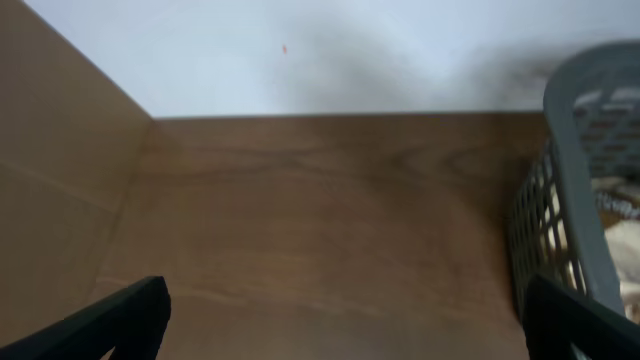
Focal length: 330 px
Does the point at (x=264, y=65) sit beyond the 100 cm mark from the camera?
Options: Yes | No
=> No
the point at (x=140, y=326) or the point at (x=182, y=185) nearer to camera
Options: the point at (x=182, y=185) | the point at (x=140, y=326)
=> the point at (x=140, y=326)
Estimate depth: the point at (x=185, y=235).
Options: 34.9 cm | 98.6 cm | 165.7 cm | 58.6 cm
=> 58.6 cm
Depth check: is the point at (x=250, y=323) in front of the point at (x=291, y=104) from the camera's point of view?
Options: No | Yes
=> Yes
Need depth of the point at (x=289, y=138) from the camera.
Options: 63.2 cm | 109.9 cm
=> 63.2 cm
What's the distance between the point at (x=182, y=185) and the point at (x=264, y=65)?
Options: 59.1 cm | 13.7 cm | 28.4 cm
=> 28.4 cm
